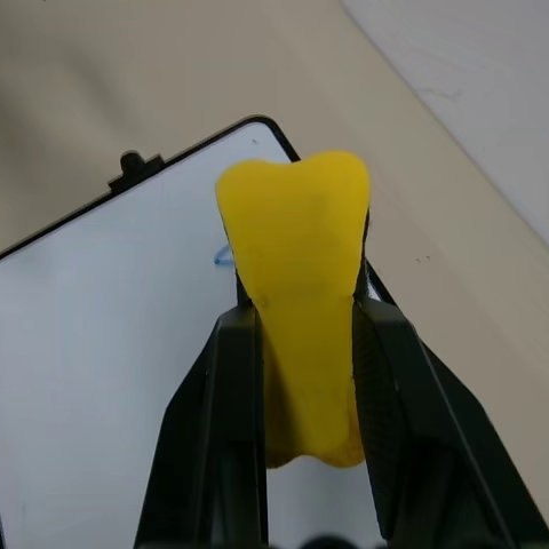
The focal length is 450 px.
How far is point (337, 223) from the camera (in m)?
0.10
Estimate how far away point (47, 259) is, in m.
0.24
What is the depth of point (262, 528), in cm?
6.7
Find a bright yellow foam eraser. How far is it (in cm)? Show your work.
Pixel: (294, 217)
Opposite edges: (292, 164), (292, 458)
Size in the image = 458 − 164 = 294 px
Real size ≈ 6.2 cm
Depth = focal length × real size ÷ size in the image = 450 × 6.2 ÷ 294 = 9.5 cm
